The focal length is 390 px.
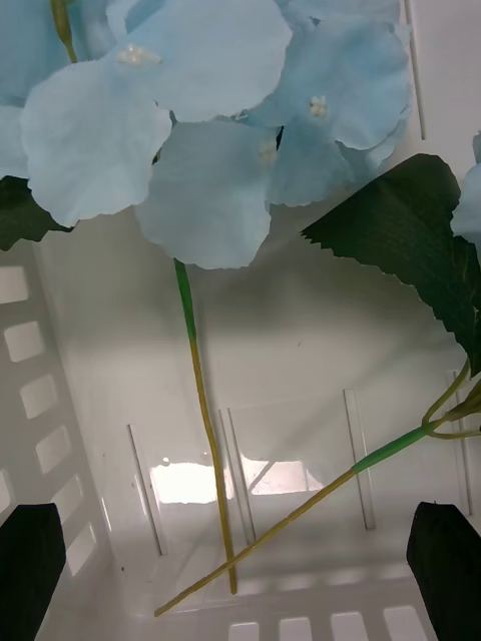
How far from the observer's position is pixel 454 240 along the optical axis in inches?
4.89

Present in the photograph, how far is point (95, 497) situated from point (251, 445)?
89 millimetres

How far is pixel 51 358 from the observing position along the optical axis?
192 mm

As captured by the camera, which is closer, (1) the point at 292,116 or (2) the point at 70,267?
(1) the point at 292,116

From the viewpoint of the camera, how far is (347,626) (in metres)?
0.186

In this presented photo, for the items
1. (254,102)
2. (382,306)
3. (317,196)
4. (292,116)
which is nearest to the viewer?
(254,102)

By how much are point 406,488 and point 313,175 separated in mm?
162

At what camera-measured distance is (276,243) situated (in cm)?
18.3

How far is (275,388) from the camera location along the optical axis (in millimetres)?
194

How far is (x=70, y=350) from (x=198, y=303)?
0.070 metres

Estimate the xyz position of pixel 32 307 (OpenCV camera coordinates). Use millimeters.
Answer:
(-97, -6, 185)

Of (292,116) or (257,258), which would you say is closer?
(292,116)

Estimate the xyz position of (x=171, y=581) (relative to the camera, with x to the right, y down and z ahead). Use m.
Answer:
(-0.037, 0.144, 0.214)

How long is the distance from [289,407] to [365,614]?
10.8 centimetres

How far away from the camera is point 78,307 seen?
195 millimetres

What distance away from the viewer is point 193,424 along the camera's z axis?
0.200m

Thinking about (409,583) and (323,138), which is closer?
(323,138)

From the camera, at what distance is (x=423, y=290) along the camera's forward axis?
5.09 inches

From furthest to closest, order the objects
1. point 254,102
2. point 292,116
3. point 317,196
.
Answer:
1. point 317,196
2. point 292,116
3. point 254,102

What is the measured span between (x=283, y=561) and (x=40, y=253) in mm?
202

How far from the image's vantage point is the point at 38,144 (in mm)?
82

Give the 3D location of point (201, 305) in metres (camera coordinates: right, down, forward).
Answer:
(-0.018, -0.007, 0.190)
